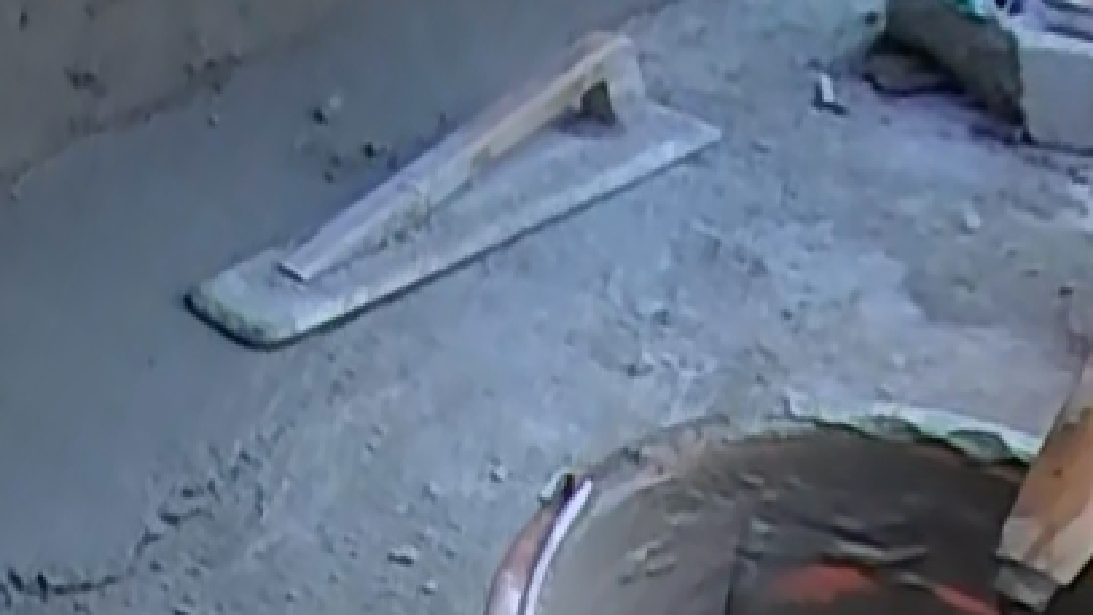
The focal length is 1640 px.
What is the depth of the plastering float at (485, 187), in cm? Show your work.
Edges: (189, 306), (643, 77)
True size: about 32.8 cm
Apparent size = sqrt((643 - 189)^2 + (306 - 77)^2) = 508 px
Distance = focal length * true size / apparent size = 1640 * 32.8 / 508 = 105.9 cm
